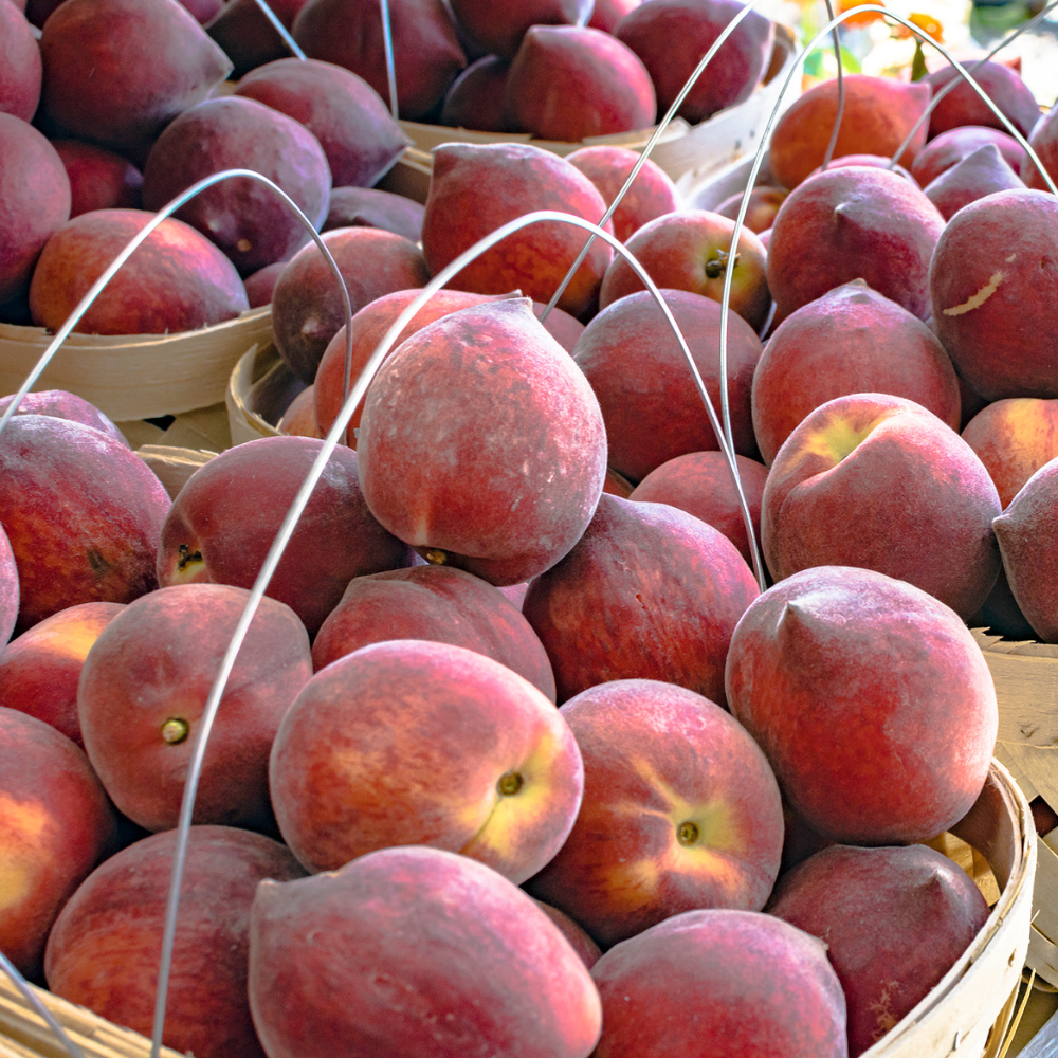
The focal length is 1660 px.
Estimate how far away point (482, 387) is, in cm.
45.2
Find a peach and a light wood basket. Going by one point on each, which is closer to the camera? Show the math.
Peach: at (425, 760), depth ≈ 40.1 cm
Light wood basket: at (679, 137), depth ≈ 86.0 cm
Comparison: 40.1 < 86.0
Answer: peach
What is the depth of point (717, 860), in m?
0.434
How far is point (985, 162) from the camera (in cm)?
68.7
